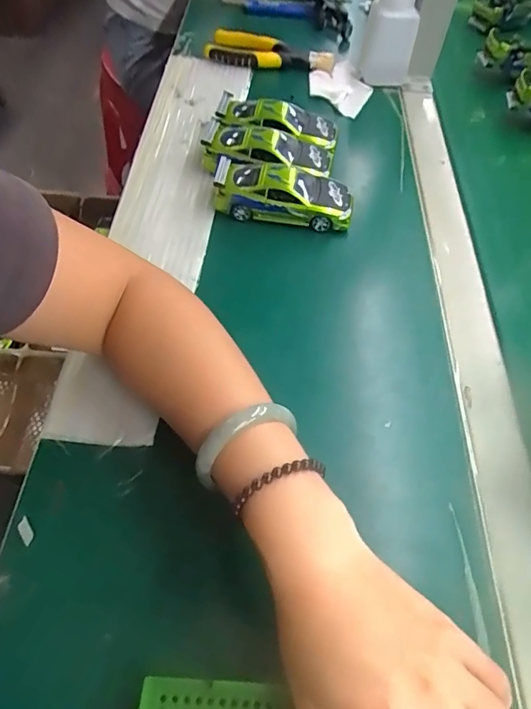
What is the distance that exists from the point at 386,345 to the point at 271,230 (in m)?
0.164

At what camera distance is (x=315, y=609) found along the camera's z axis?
0.707 feet

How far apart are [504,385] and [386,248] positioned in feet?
0.595

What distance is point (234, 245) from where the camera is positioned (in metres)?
0.466

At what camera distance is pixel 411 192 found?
50.5cm

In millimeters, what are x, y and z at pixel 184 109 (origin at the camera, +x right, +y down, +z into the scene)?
(-95, -287, 583)

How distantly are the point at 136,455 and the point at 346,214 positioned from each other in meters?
0.281

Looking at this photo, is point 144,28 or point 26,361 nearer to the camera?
point 26,361

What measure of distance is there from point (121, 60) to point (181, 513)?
1.124 metres

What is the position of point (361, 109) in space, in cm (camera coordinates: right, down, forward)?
(11.4, -29.0, 59.0)

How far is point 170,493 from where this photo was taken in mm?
324

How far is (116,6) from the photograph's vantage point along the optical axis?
3.360 feet

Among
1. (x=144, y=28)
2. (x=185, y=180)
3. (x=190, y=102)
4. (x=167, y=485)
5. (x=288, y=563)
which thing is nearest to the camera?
(x=288, y=563)

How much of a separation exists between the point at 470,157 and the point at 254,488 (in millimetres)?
575

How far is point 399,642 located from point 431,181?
0.486 meters

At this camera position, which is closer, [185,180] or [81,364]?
[81,364]

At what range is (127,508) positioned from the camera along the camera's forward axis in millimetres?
321

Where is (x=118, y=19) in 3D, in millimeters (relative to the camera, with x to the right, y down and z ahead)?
(-308, -700, 1038)

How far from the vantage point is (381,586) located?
0.233m

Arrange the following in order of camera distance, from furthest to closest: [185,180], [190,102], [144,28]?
1. [144,28]
2. [190,102]
3. [185,180]

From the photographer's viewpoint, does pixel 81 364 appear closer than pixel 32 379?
Yes

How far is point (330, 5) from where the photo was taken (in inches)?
28.89

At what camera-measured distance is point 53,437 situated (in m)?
0.342
